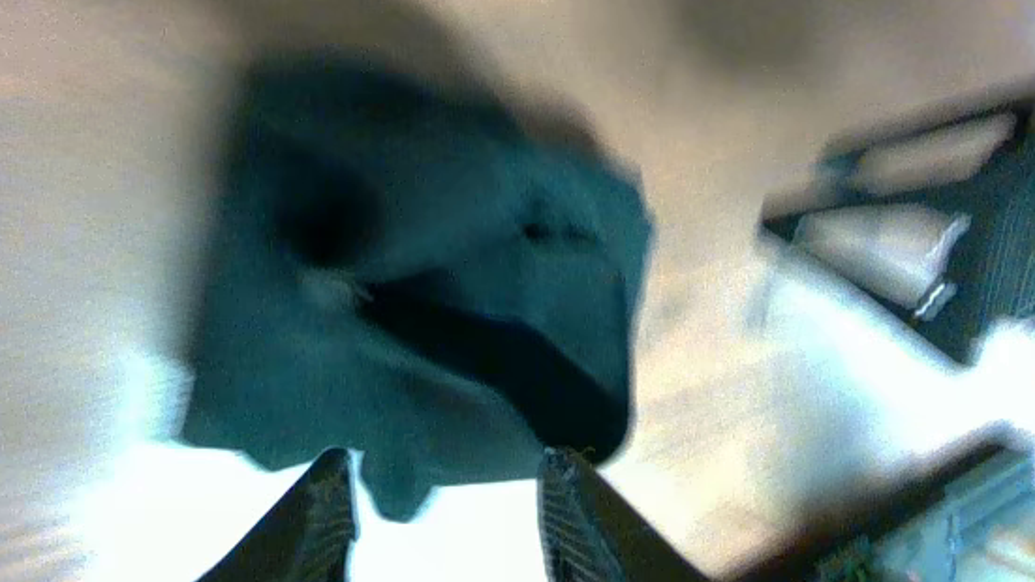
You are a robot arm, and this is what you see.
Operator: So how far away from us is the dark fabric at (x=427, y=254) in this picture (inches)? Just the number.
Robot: 10.7
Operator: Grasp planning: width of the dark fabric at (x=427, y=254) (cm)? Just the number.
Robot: 21.1
